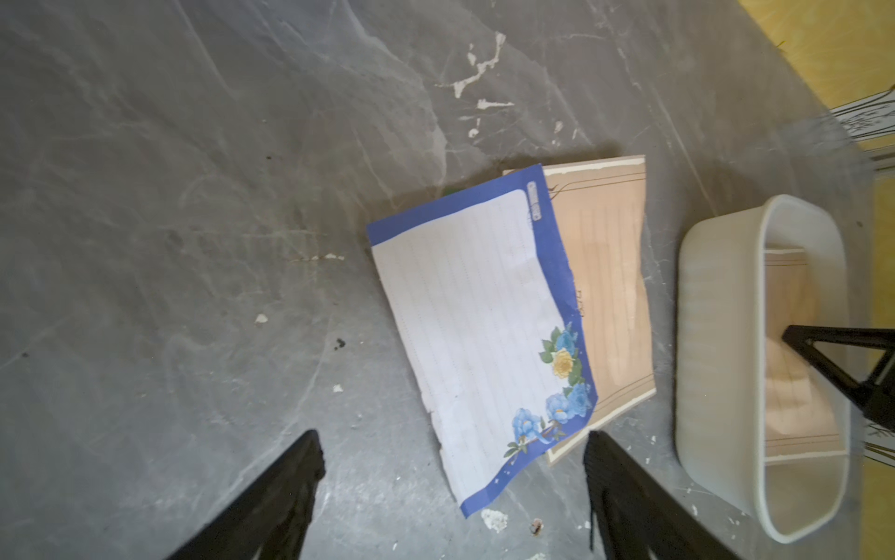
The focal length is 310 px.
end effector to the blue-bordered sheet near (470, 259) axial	0.111 m
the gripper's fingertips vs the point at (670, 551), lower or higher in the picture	higher
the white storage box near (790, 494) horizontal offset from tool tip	0.296 m right
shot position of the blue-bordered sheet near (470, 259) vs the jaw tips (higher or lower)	higher
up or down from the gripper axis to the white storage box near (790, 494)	down
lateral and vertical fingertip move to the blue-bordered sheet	0.013 m right and 0.008 m up
